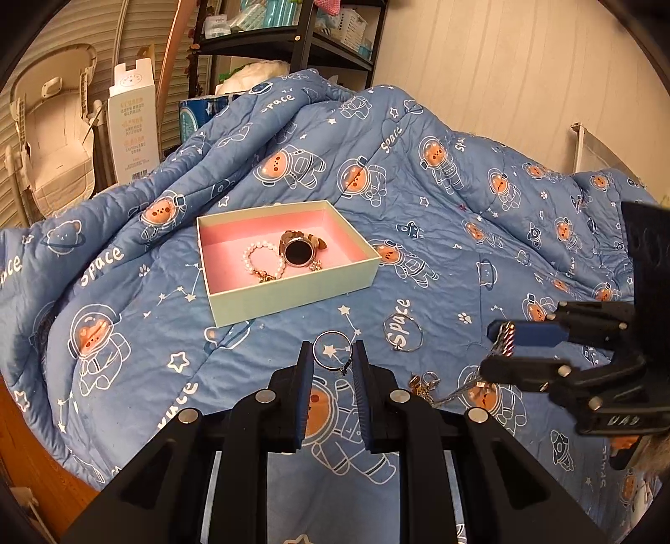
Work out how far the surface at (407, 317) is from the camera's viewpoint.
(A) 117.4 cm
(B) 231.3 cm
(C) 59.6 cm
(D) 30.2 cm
D
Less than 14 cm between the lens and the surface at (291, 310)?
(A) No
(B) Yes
A
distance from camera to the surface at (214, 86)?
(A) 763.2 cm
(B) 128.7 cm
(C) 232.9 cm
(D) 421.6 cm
B
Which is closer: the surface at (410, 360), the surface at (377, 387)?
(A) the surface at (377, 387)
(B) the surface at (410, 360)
A
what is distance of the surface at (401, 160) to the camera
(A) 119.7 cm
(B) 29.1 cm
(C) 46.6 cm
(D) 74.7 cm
C
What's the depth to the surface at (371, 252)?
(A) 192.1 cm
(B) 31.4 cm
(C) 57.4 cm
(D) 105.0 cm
B
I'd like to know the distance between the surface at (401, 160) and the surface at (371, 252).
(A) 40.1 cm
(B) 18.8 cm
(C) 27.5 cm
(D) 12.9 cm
C
